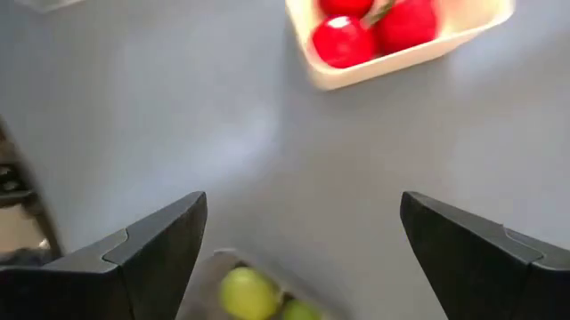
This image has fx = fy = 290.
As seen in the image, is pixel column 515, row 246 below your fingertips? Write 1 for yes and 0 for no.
1
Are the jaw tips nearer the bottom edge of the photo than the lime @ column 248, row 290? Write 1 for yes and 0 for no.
0
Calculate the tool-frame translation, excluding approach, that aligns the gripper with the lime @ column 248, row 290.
left: 4.6 cm, then down: 15.9 cm
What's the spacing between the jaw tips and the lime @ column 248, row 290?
about 20.5 cm
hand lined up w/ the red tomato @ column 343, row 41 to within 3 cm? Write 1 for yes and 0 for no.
0
